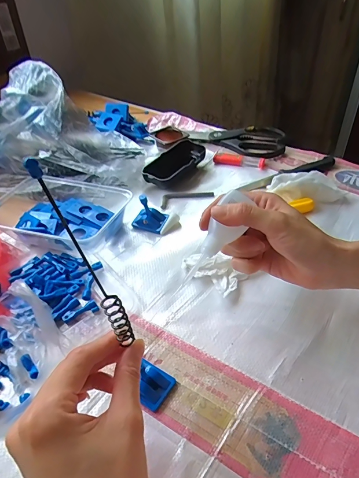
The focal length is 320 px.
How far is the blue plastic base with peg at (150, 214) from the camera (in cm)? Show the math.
Endpoints: (144, 194), (135, 229)
Real size ~ 4.7 cm
Size in the image = sqrt((144 - 135)**2 + (229 - 194)**2) = 36 px
Distance from the camera = focal length * real size / size in the image = 320 * 4.7 / 36 = 41.8 cm
